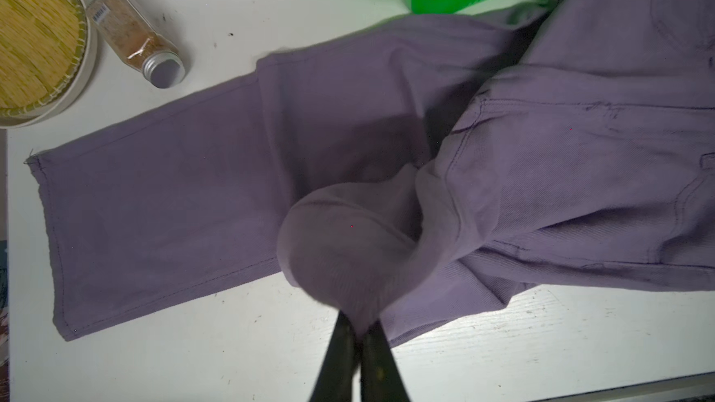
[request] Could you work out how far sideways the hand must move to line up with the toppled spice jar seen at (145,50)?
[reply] 0.236 m to the left
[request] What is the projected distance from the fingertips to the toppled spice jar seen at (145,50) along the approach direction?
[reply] 0.268 m
